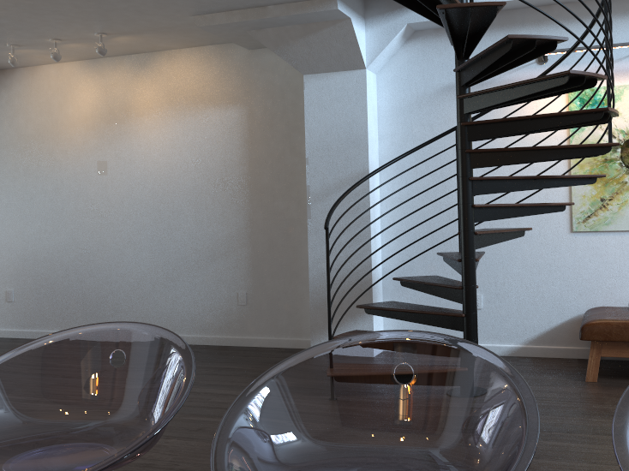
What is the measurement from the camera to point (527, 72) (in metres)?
6.42

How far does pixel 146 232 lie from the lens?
7892 mm

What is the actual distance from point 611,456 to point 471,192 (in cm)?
198

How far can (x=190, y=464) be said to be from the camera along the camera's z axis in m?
3.93

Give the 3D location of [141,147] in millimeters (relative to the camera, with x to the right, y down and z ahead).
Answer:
(-1785, -911, 7890)

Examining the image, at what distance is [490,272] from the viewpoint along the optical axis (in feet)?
21.6

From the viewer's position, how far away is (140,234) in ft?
26.0

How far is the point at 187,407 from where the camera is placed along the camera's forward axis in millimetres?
5135

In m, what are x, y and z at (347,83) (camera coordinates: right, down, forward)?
(0.29, -1.35, 6.71)

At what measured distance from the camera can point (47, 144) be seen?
8.33 m

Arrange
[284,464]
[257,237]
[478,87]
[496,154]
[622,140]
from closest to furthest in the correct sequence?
[284,464]
[496,154]
[622,140]
[478,87]
[257,237]

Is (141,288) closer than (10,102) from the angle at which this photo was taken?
Yes

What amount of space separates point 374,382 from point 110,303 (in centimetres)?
703

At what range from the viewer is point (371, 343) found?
57.5 inches

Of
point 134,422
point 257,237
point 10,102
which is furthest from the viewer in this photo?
point 10,102

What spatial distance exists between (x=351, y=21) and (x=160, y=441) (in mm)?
3726

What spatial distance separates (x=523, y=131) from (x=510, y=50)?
63 centimetres

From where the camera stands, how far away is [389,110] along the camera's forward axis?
6.89 meters

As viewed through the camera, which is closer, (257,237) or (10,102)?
(257,237)

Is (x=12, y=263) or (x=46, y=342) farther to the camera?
(x=12, y=263)

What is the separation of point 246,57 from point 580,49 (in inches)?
124

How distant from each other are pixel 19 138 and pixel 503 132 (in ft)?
18.8

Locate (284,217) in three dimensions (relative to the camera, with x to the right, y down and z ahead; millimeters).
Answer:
(-282, -170, 7309)
